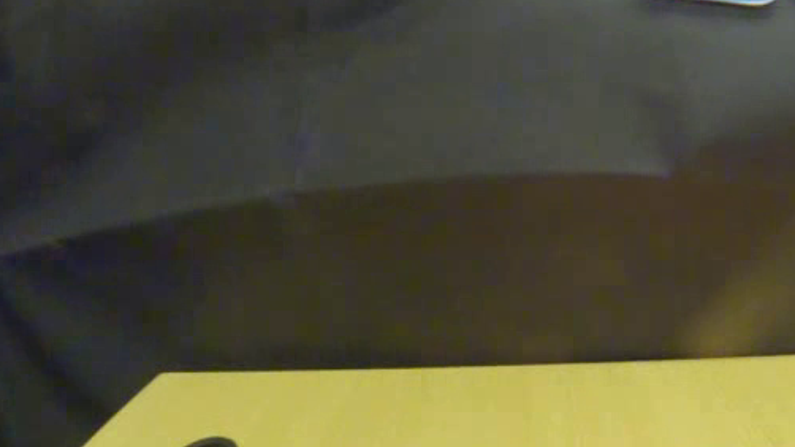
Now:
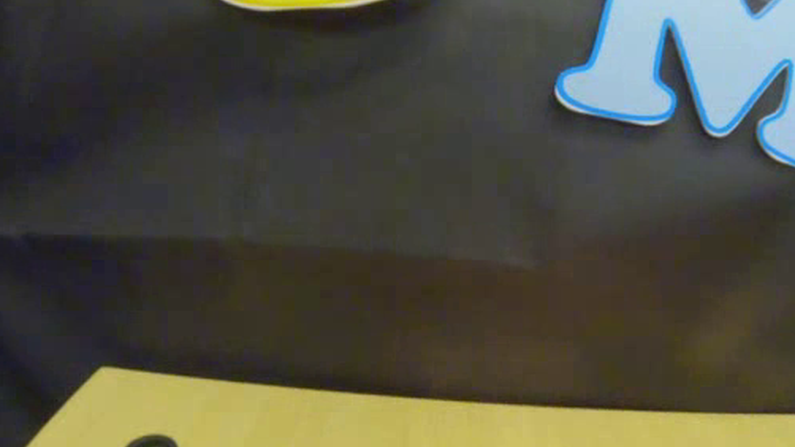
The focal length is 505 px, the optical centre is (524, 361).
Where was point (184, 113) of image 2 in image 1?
[210, 72]
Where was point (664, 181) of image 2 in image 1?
[789, 67]
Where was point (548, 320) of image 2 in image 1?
[692, 248]
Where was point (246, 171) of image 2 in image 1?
[290, 117]
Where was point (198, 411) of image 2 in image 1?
[266, 406]
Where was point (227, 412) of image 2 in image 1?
[301, 405]
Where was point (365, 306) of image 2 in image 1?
[460, 254]
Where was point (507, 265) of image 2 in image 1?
[630, 181]
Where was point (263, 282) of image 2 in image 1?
[331, 242]
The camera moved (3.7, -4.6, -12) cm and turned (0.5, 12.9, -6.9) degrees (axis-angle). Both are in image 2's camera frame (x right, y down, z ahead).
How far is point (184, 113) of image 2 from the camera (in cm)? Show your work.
Match in image 1: (210, 72)
Lens distortion: too large to triangulate
Depth by eye ~ 39.1 cm
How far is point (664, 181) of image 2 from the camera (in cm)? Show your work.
Match in image 1: (789, 67)
Lens distortion: too large to triangulate
Depth by eye ~ 51.0 cm
